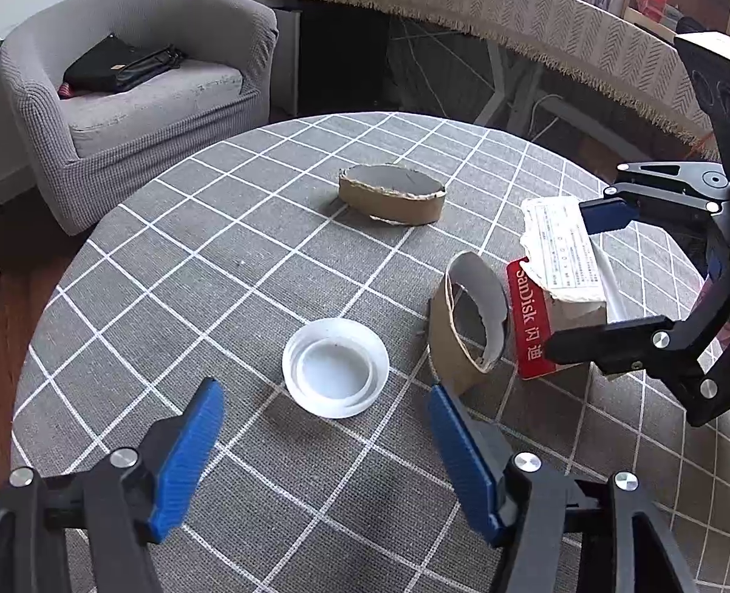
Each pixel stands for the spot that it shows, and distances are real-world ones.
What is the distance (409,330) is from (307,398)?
0.186 feet

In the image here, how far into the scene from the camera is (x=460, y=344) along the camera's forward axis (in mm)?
136

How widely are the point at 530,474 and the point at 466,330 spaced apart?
3.99 inches

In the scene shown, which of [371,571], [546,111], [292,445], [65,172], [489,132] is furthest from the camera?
[546,111]

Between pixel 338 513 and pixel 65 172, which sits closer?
pixel 338 513

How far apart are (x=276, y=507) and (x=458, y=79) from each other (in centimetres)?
153.8

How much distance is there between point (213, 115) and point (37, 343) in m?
0.886

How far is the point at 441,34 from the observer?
47.39 inches

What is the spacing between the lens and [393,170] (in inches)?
8.41

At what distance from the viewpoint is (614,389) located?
0.157 metres

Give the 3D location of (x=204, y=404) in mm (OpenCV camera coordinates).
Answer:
(-44, 31, 95)

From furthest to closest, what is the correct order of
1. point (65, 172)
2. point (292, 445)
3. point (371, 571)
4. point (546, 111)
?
point (546, 111) > point (65, 172) > point (292, 445) > point (371, 571)

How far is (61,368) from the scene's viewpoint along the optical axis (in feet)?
0.398

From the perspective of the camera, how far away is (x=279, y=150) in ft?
0.820

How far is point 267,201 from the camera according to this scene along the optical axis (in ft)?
0.687

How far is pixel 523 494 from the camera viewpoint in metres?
0.068

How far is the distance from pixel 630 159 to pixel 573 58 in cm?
38.2

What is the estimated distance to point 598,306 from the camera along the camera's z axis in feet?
0.384

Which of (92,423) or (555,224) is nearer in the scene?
(92,423)

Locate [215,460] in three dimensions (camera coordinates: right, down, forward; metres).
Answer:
(-0.052, 0.059, 0.115)

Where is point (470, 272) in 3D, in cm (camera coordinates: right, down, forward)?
(5.1, -1.1, 17.5)

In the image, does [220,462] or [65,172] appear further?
[65,172]

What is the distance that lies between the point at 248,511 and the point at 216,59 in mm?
1107
